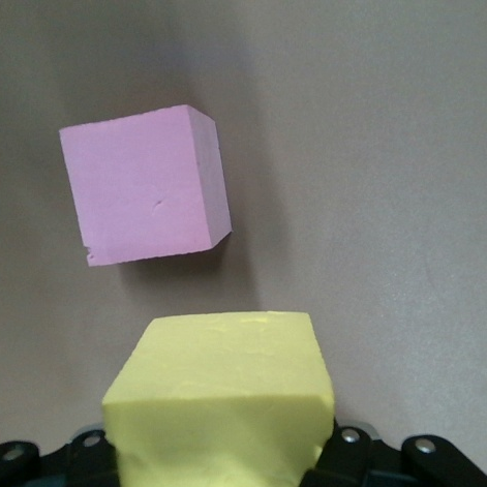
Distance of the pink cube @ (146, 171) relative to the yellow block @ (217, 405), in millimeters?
108 mm.
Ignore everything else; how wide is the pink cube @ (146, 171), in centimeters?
7.6 cm.
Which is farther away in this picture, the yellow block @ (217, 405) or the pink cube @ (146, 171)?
The pink cube.
